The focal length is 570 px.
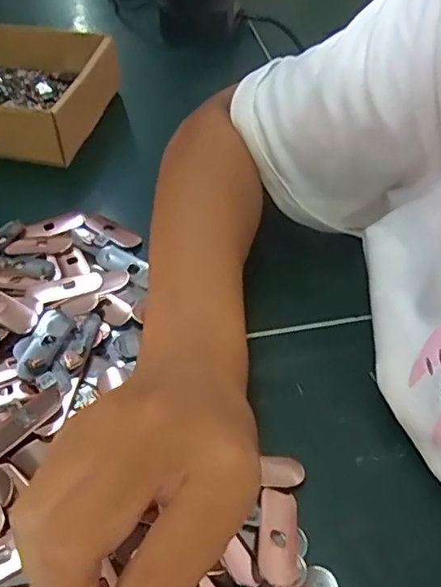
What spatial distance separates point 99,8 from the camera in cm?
66.6

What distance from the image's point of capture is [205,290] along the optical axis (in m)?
0.30

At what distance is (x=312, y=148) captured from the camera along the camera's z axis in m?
0.33

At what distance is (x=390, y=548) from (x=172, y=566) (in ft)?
0.52

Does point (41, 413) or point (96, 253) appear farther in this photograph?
point (96, 253)

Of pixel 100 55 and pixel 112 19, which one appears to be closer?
pixel 100 55

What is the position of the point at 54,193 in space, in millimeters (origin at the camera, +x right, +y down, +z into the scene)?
(-160, -97, 543)

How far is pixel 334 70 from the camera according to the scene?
1.008 ft

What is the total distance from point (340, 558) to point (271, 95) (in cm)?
25.1

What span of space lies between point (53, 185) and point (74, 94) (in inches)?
4.17

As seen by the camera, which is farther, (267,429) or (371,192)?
(371,192)

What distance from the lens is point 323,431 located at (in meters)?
0.32

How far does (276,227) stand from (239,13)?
0.34 metres

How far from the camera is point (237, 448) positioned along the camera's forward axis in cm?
17.8

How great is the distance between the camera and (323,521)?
0.28 m

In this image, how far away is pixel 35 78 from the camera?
0.54 m

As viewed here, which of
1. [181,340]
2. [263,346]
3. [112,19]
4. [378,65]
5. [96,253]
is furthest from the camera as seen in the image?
[112,19]

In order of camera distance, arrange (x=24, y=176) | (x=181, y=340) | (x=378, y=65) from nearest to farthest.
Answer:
(x=181, y=340) < (x=378, y=65) < (x=24, y=176)

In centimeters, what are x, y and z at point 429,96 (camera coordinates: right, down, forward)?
(9.4, -8.9, 27.3)

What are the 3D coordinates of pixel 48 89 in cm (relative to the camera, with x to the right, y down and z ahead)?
(-16.3, -19.2, 53.4)

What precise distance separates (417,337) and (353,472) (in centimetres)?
7.9

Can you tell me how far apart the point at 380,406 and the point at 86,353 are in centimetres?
16.9

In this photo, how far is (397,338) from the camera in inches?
12.74
